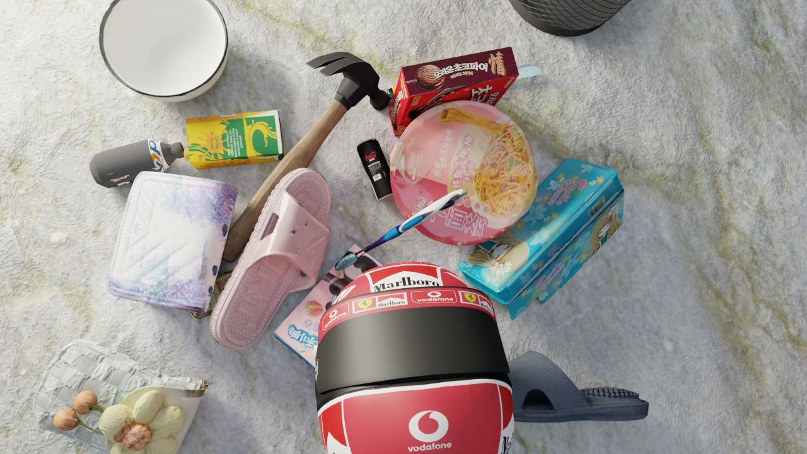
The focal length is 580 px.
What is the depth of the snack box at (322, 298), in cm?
72.1
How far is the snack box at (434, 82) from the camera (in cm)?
73.6
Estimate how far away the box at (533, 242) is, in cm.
78.0
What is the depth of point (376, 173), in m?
0.759
